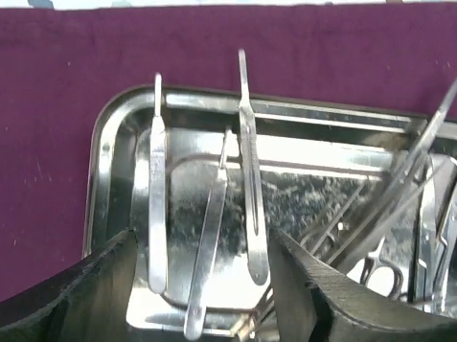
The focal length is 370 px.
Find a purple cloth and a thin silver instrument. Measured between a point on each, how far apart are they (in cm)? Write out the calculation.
Purple cloth: at (11, 85), depth ≈ 21.0 cm
Thin silver instrument: at (210, 236), depth ≈ 22.0 cm
Difference across the image ≈ 14.2 cm
Depth difference = 22.0 - 21.0 = 1.0 cm
Straight-line distance = √(difference across the image² + depth difference²) = √(14.2² + 1.0²) = 14.2 cm
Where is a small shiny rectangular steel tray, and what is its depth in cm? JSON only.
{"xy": [318, 148], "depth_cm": 22.2}
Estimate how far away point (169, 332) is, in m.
0.221
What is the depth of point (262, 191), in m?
0.221
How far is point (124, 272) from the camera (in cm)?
12.6
